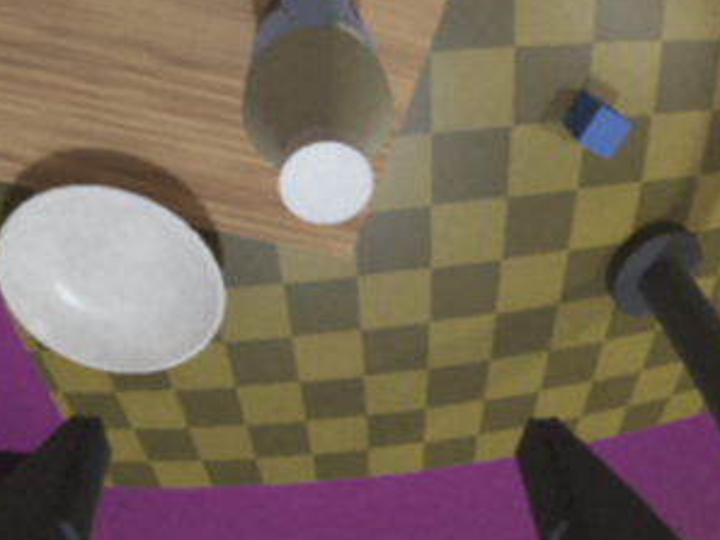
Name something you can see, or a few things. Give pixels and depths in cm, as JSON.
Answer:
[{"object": "bowl", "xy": [110, 279], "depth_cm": 44.6}, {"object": "block", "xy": [595, 124], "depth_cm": 37.8}, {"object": "bottle", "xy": [316, 98], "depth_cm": 20.9}]

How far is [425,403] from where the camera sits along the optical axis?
1.887ft

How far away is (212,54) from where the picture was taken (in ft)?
1.157

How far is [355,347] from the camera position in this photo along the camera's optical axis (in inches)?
20.43

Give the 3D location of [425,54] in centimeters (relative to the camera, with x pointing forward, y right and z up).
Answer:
(36.8, 4.3, 13.4)

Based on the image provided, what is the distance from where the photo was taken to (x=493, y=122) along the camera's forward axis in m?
0.402

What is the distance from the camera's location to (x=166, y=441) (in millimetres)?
583

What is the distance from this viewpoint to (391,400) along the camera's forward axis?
568mm

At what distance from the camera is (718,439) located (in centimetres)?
202.0

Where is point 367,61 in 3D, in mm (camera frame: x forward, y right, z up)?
(227, 4, 80)

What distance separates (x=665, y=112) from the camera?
41.0cm
